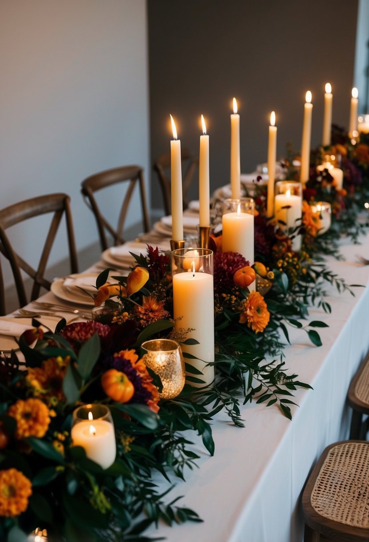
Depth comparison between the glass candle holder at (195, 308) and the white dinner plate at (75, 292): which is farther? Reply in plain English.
the white dinner plate
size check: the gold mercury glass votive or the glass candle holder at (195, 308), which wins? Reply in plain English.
bigger is the glass candle holder
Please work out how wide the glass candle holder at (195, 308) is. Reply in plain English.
Something like 0.2 ft.
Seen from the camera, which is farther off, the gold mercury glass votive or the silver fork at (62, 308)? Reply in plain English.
My answer is the silver fork.
